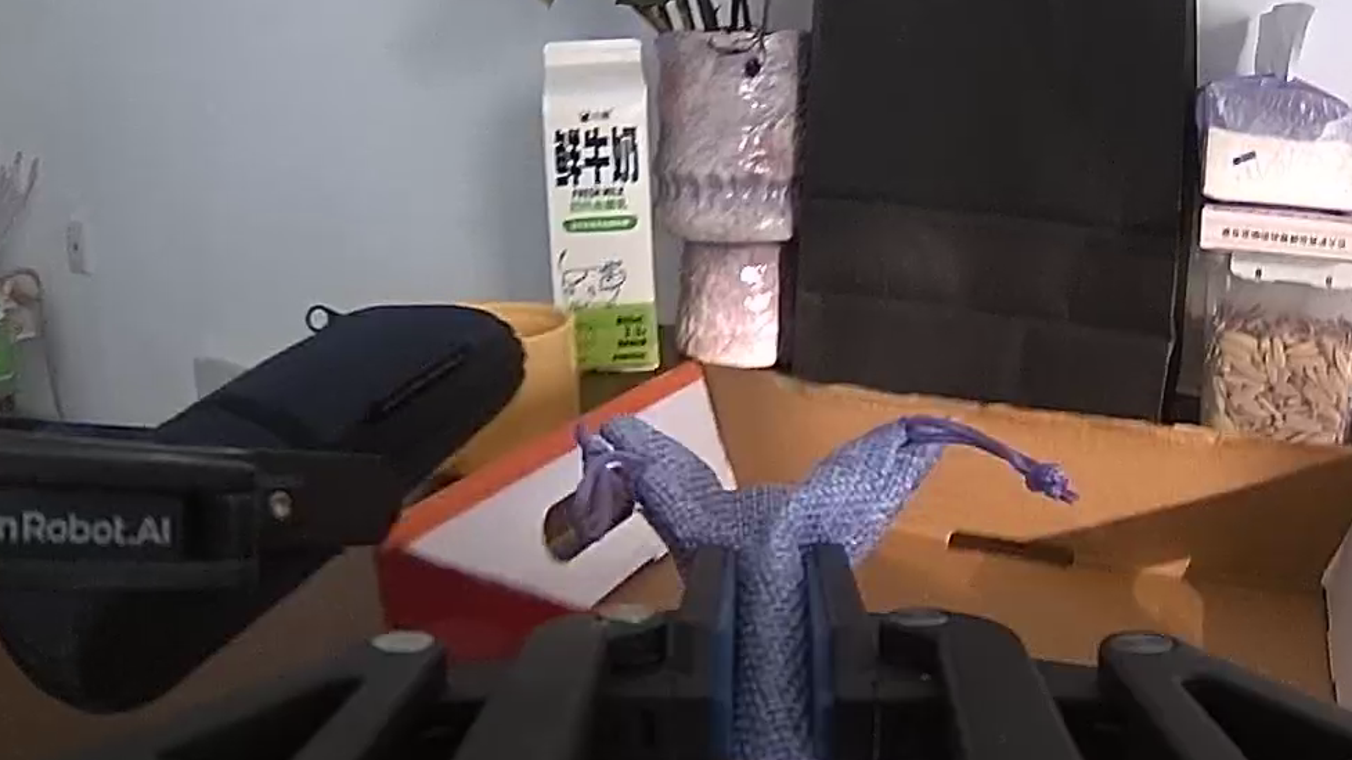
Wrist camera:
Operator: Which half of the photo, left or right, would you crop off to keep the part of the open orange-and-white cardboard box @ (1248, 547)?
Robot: left
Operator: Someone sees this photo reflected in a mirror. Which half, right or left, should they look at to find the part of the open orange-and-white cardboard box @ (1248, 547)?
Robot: left
